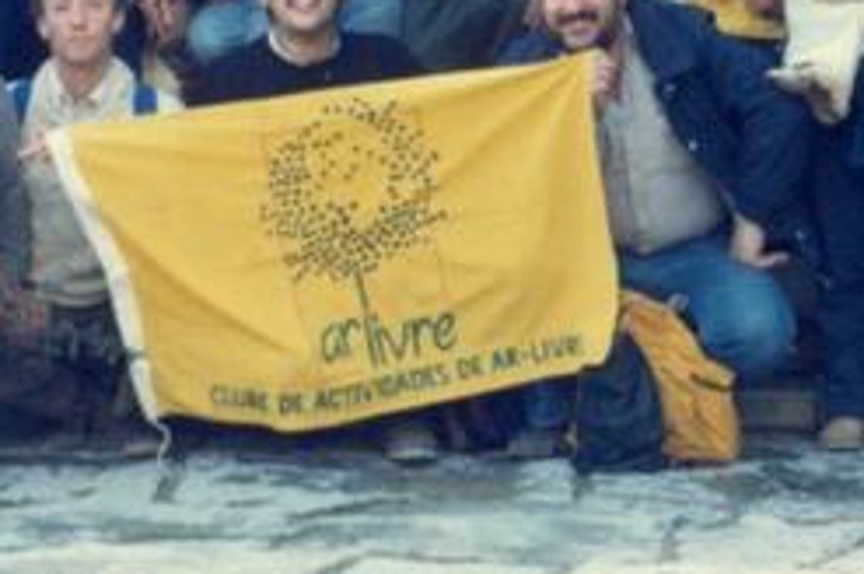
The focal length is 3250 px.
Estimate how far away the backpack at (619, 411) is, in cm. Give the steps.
Opposite edges: (619, 334), (619, 472)
Real span ≈ 30.6 cm
Span in the image = 472 - 334 = 138 px
Distance from the camera = focal length · real span / span in the image = 3250 · 30.6 / 138 = 720.7 cm
